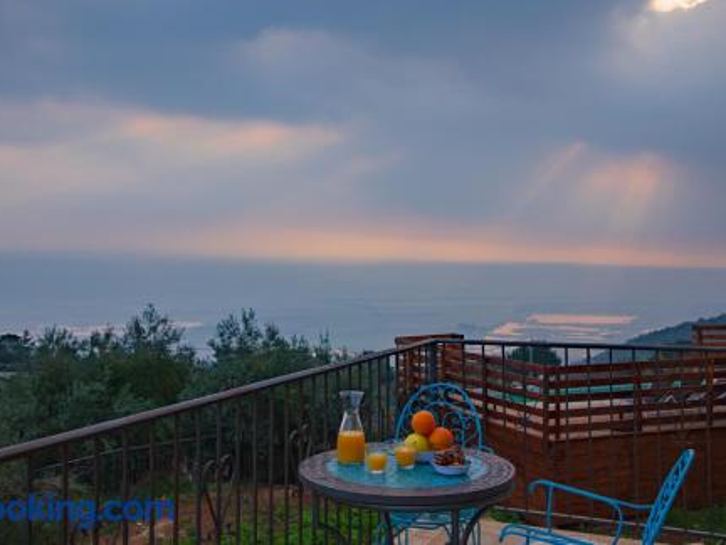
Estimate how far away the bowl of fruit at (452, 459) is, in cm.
225.8
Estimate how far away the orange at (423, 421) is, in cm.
250.6
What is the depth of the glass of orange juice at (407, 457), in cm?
232.2
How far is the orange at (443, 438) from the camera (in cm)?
243.8
